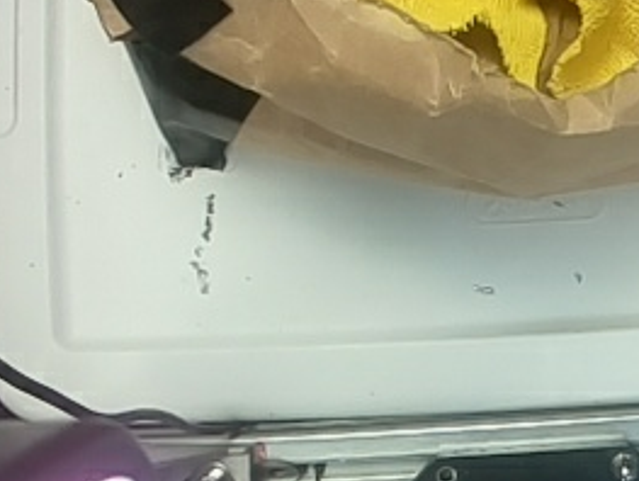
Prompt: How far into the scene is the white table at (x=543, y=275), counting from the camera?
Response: 11.2 inches.

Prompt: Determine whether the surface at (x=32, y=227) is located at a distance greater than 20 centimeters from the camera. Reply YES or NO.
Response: YES.

